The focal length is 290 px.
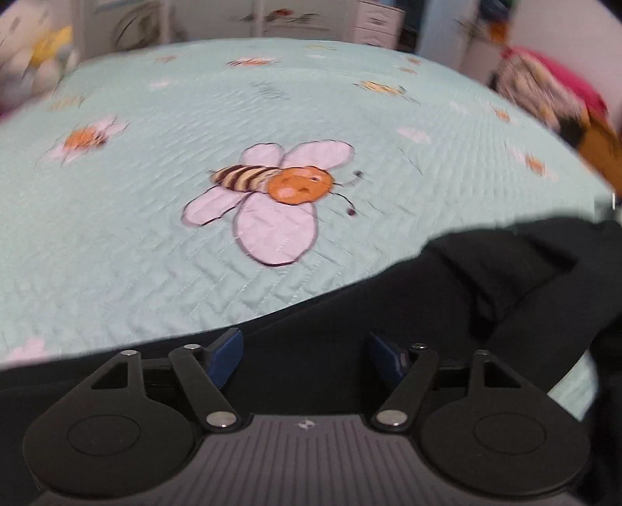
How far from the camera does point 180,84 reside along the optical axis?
446mm

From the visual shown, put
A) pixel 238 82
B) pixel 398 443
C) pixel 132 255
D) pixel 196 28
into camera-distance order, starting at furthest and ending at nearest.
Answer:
1. pixel 196 28
2. pixel 238 82
3. pixel 132 255
4. pixel 398 443

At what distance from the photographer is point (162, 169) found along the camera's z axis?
25.1 centimetres

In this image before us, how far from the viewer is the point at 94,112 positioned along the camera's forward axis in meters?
0.359

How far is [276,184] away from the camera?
0.248 metres

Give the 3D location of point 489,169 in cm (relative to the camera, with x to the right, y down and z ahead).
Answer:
(26.4, -13.7, 34.4)

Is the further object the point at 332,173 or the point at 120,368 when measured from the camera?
the point at 332,173

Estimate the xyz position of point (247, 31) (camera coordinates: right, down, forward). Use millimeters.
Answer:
(-435, -1668, 1549)

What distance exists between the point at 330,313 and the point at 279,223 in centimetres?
9.4

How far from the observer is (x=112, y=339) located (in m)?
0.139

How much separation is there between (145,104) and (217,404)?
49.1 cm

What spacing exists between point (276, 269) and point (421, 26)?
360.4 cm

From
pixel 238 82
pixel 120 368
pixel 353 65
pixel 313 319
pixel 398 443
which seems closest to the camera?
pixel 398 443

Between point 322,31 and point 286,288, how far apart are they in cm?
229.6

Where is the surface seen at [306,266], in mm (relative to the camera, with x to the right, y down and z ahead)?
(-1, 1, 193)

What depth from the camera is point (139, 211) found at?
209 millimetres

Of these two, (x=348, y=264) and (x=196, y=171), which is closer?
(x=348, y=264)

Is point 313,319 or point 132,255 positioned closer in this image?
point 313,319

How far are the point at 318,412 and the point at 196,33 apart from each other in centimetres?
230.2

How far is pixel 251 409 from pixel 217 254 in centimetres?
10.9

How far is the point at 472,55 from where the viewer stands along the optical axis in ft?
5.991

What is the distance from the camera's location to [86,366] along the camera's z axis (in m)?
0.123

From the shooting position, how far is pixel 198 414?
6.2cm
